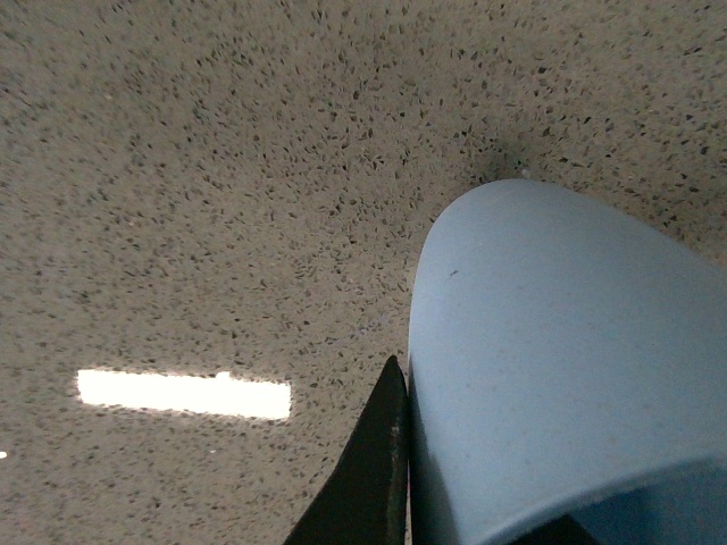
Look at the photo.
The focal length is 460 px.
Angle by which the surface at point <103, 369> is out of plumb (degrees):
90
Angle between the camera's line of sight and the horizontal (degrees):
81
